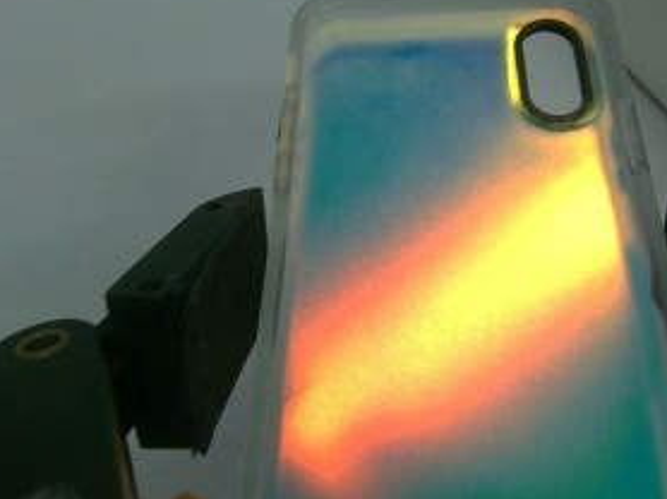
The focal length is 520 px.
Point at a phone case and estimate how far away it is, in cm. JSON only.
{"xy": [476, 375], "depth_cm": 7.9}
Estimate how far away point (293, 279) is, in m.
0.082
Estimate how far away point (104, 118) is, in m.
0.169
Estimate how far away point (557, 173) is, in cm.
8.8
